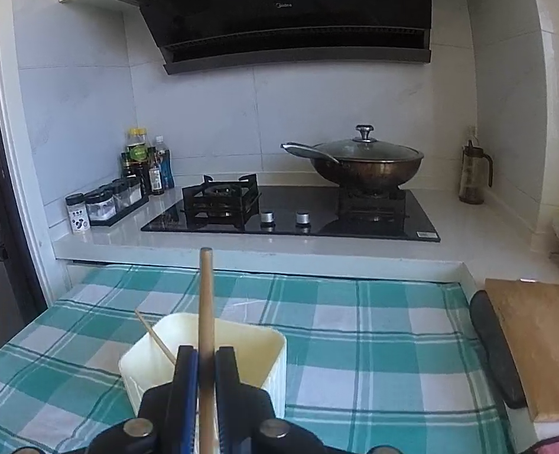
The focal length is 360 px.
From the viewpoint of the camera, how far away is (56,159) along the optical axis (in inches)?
34.67

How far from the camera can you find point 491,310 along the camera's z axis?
51.3 cm

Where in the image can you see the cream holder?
(269, 359)

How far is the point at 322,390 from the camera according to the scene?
0.467 meters

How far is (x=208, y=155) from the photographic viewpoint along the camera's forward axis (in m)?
1.322

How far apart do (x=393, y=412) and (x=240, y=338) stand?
0.757 ft

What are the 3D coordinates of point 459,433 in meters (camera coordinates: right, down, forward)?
(0.246, 0.248, 0.369)

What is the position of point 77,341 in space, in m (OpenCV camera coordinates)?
(-0.359, 0.205, 0.556)

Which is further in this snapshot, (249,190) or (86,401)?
(249,190)

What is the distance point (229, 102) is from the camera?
4.072ft

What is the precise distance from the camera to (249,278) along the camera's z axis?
76.2cm

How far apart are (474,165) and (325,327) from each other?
0.791m

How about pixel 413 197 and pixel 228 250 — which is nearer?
pixel 228 250

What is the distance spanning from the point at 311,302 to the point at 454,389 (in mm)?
320

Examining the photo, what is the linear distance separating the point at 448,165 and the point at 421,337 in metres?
0.818

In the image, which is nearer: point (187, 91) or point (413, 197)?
point (413, 197)

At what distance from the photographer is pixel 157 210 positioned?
108.5 cm

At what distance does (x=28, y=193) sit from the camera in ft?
2.545
